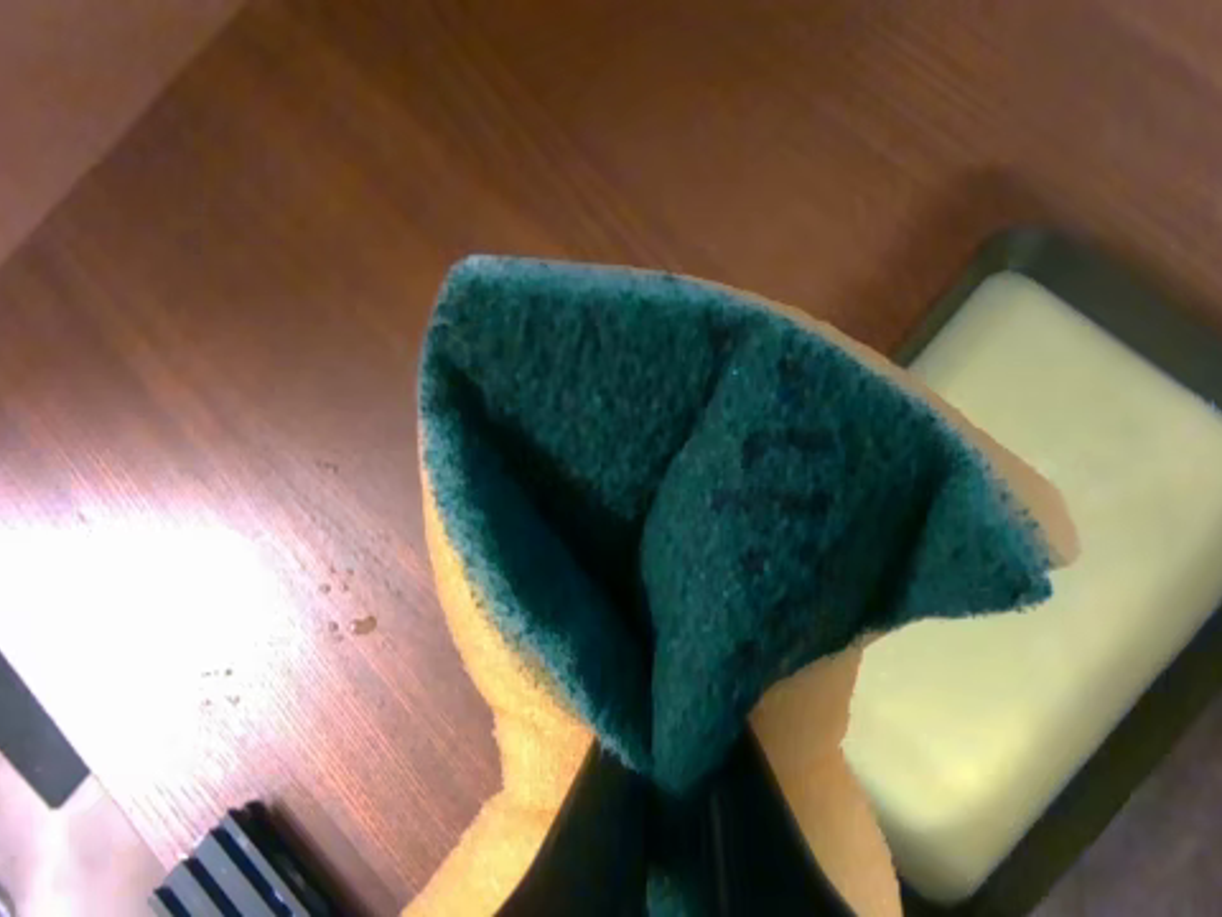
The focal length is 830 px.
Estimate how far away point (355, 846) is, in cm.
41.1
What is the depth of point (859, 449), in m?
0.09
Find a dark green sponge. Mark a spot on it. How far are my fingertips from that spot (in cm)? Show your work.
Where the fingertips would meet: pixel (676, 753), depth: about 9.5 cm
Dark green sponge: pixel (719, 508), depth: about 8.5 cm
Ahead = object depth - fingertip depth = 8.5 - 9.5 = -1.0 cm
Right of the fingertips: about 0.4 cm
Down from the fingertips: about -2.9 cm
Straight-line distance = sqrt(ahead^2 + right^2 + down^2) = sqrt((-1.0)^2 + 0.4^2 + (-2.9)^2) = 3.1 cm
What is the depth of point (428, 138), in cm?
47.1
